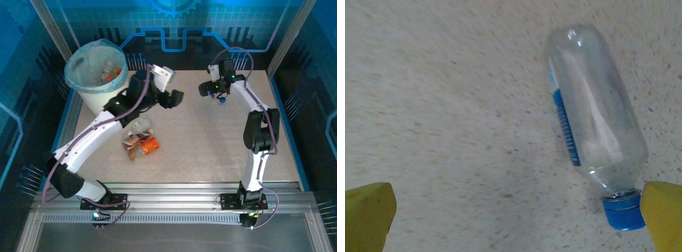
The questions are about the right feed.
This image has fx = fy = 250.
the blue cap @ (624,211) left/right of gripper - right
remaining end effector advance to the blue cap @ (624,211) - 6 centimetres
